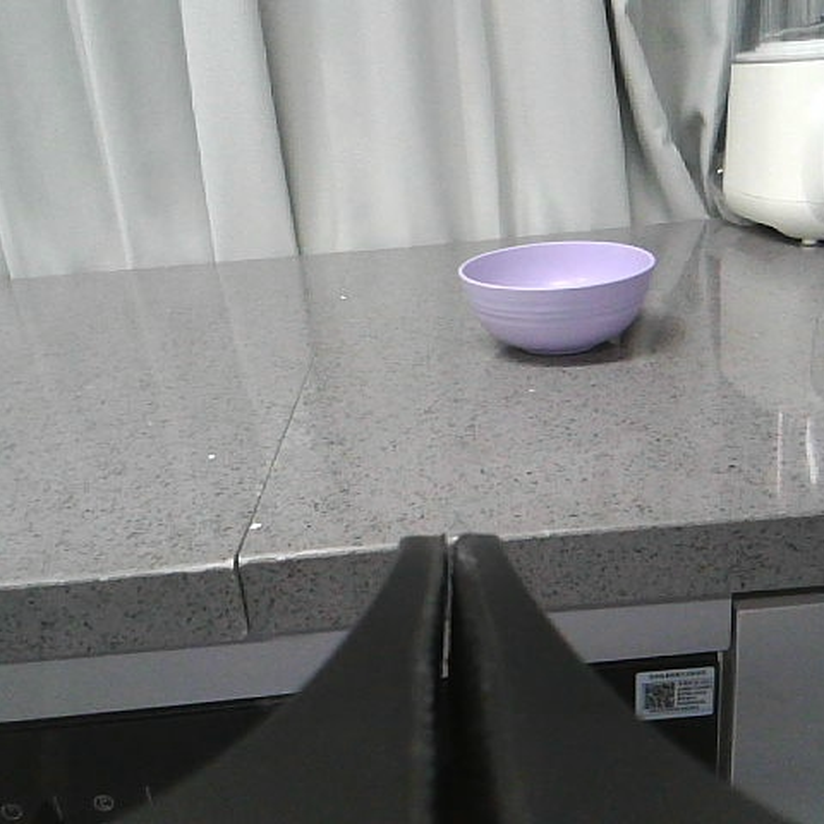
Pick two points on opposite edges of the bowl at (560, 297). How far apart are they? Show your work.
Real size ≈ 11.7 cm
Opposite edges: (469, 303), (646, 293)
Size in the image = sqrt((646 - 469)^2 + (303 - 293)^2) = 177 px
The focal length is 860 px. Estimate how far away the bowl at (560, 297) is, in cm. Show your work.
Depth = focal length * real size / size in the image = 860 * 11.7 / 177 = 56.8 cm
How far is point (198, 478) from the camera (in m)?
0.464
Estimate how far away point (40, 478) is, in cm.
48.1
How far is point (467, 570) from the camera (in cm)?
10.5
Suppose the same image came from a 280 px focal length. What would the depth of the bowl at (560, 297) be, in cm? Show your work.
Depth = focal length * real size / size in the image = 280 * 11.7 / 177 = 18.5 cm
